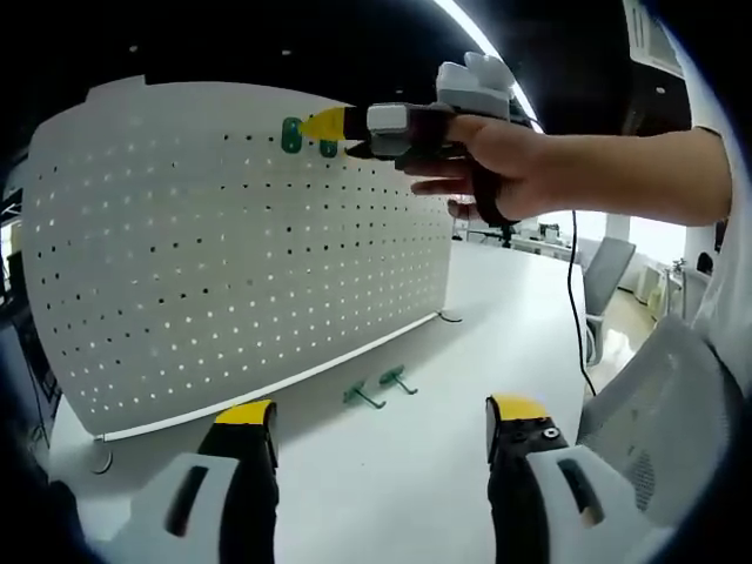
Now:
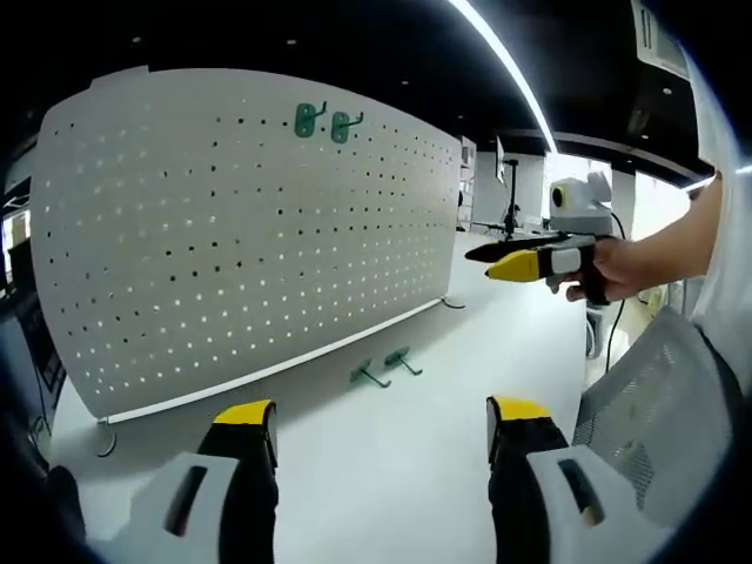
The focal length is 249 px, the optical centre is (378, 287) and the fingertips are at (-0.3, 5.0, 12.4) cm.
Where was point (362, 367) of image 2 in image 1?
[356, 387]
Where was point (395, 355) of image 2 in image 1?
[390, 374]
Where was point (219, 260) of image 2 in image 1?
[222, 278]
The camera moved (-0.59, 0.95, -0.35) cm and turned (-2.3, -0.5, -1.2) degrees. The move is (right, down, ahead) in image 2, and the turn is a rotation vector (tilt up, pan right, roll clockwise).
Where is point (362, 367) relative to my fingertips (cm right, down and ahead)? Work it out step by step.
Same point in image 1: (356, 387)
Lens distortion: small
Corrected for the turn = (356, 387) rotated by (2.3, 0.5, 1.2) degrees = (357, 375)
Shift in y = 375 - 367 = 8 px, too small to triangulate
Estimated depth: about 31.5 cm
Right of the camera: about -2.2 cm
Down from the camera: about 10.5 cm
From the fingertips = (right, down, depth) - fingertips = (-2.2, 10.5, 31.5) - (-0.3, 5.0, 12.4) = (-1.9, 5.5, 19.1) cm
Would the fingertips close on that exact spot? no
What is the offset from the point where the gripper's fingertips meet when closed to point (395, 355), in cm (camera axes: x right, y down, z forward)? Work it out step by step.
Same point in image 1: (390, 374)
Lens distortion: small
Corrected for the turn = (390, 374) rotated by (2.3, 0.5, 1.2) degrees = (390, 363)
Shift in y = 363 - 355 = 8 px, too small to triangulate
Estimated depth: about 34.3 cm
Right of the camera: about 2.3 cm
Down from the camera: about 9.7 cm
From the fingertips = (right, down, depth) - fingertips = (2.3, 9.7, 34.3) - (-0.3, 5.0, 12.4) = (2.6, 4.7, 21.9) cm
Would the fingertips close on that exact spot? no
